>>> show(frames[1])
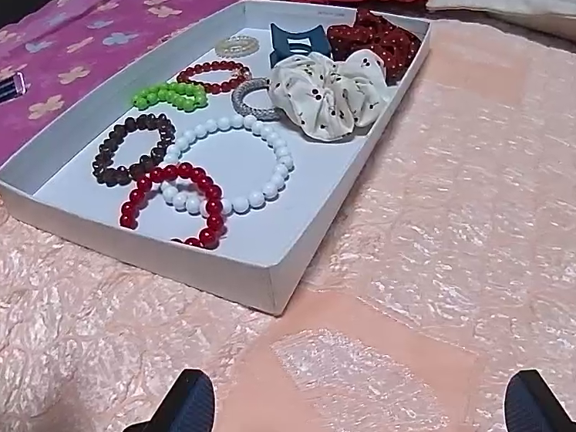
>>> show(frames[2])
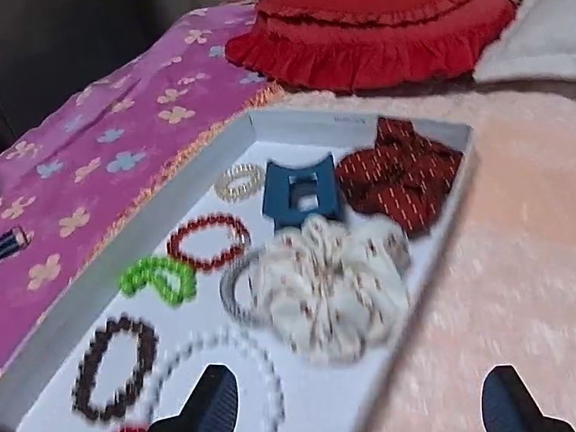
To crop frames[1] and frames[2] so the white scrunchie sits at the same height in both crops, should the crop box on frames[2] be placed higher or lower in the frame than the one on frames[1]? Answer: Lower.
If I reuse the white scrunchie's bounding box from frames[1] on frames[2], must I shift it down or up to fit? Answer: Down.
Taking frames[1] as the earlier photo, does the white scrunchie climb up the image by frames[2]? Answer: No.
